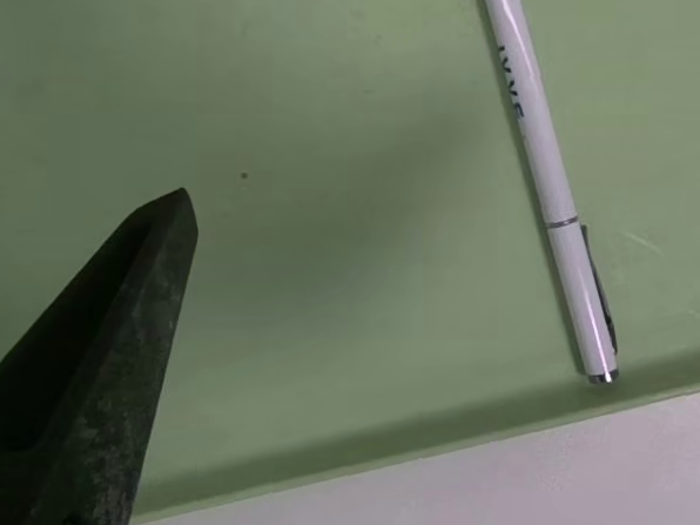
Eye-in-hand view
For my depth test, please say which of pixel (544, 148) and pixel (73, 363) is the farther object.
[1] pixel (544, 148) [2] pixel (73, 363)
1
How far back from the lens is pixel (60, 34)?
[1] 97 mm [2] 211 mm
2
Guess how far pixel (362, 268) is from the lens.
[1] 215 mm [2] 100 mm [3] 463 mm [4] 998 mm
1
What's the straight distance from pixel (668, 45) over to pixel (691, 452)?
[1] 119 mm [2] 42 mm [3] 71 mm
1
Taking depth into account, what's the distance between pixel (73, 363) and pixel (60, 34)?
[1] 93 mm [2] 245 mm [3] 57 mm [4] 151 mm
4
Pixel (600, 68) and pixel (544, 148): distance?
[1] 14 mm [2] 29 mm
2
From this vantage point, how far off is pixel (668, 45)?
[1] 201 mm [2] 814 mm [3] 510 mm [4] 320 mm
1
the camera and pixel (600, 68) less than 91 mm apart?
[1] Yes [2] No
2
